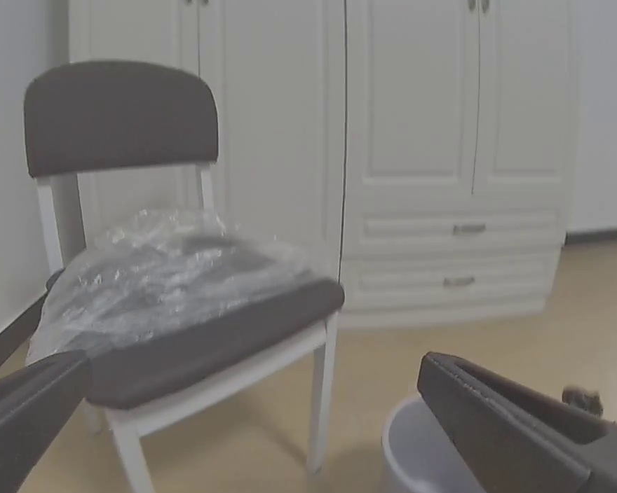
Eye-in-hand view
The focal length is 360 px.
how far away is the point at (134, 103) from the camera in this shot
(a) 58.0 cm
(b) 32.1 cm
a
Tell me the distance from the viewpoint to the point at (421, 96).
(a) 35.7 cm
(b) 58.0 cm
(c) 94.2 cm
c
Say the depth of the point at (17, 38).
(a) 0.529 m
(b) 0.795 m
b
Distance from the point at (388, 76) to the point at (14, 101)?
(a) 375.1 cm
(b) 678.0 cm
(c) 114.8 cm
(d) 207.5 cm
c
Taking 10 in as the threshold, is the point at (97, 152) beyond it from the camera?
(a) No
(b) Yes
b
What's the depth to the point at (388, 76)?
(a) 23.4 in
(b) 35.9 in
b
